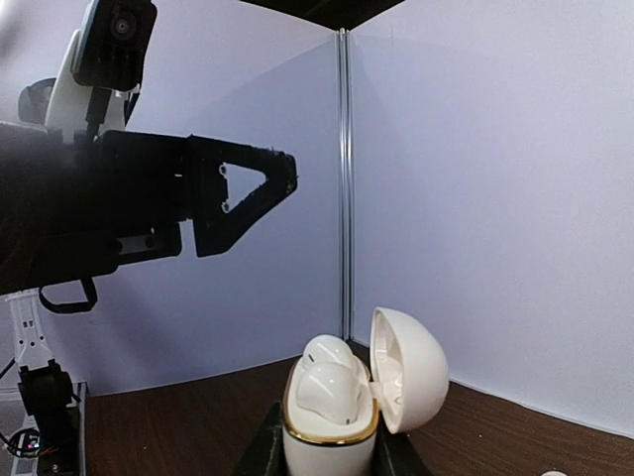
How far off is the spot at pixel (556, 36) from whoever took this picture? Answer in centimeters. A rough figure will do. I'd say 44 centimeters.
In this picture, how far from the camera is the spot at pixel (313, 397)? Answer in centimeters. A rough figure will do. Estimated at 7 centimeters.
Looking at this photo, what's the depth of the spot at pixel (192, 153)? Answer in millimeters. I'd say 166 millimeters.
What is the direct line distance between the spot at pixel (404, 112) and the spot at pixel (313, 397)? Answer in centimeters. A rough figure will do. Around 80 centimeters.
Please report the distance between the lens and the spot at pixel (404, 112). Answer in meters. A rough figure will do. It's roughly 0.77 meters from the lens.
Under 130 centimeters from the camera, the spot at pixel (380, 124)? yes
